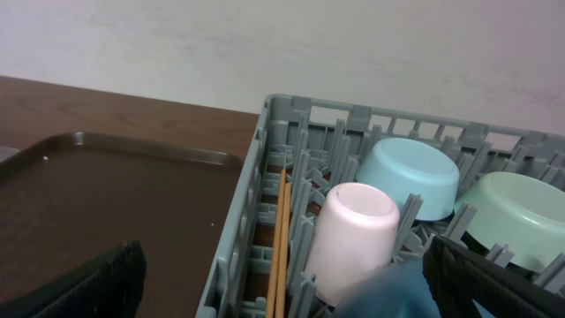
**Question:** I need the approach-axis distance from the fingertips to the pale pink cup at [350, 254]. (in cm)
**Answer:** 9.1 cm

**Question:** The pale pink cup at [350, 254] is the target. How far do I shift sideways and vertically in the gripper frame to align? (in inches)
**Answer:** right by 2.0 in; down by 3.2 in

